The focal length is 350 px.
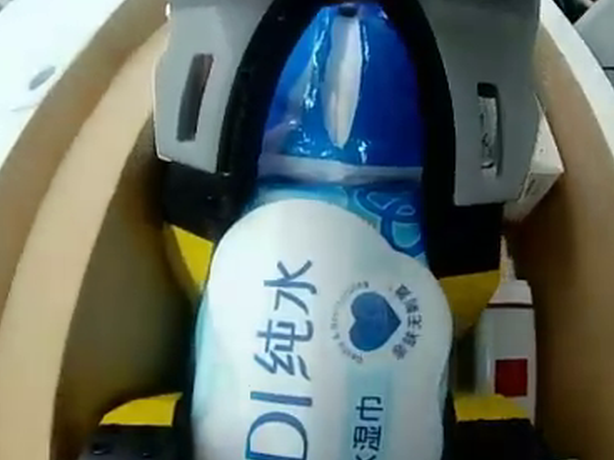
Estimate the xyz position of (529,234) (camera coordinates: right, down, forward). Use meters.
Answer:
(0.103, 0.001, 0.140)

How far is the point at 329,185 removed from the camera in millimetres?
130

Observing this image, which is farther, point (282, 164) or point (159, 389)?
point (282, 164)

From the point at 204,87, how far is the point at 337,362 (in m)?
0.086

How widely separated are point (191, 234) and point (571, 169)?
0.144m

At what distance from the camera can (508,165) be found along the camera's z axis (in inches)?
3.22

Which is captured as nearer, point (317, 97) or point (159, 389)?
point (159, 389)

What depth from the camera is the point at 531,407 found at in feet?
0.342

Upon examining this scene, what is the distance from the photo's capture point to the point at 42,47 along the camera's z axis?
325mm

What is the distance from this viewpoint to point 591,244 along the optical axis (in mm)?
94

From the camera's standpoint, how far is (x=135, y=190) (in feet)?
0.316

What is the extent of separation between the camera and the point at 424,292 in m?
0.099

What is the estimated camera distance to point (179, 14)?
0.078 m

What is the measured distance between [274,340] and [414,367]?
0.041m

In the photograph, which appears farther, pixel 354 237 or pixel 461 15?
pixel 354 237

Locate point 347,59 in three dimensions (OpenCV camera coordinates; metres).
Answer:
(0.019, -0.078, 0.147)

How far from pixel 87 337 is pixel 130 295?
0.021 metres
